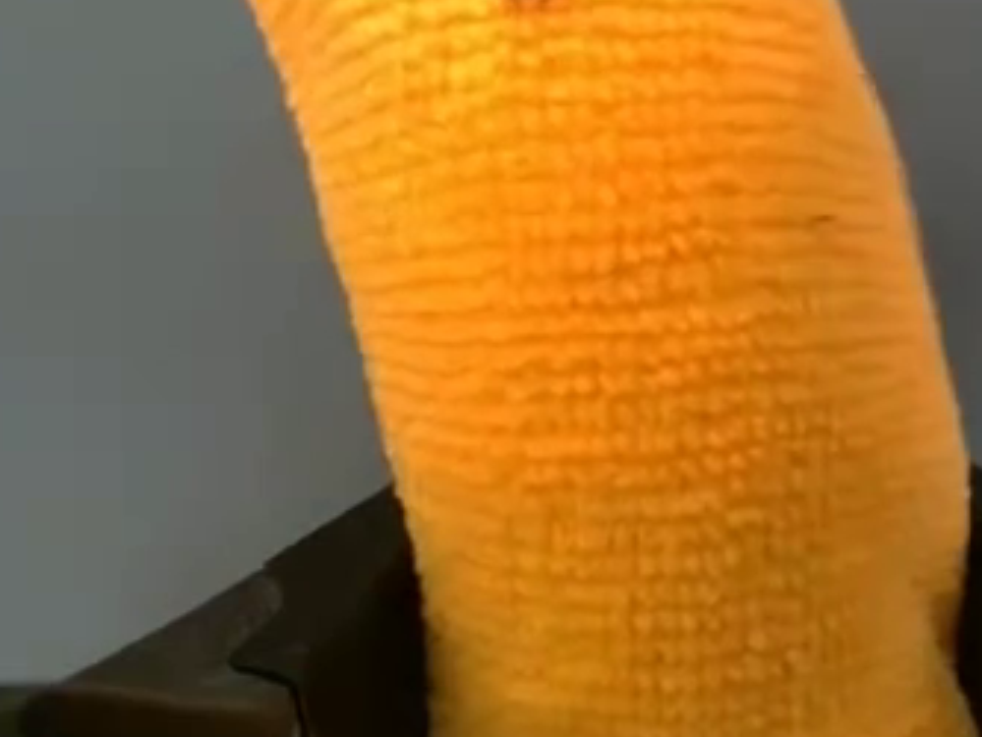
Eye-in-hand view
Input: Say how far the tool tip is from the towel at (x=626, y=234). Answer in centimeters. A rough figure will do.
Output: 5 centimeters
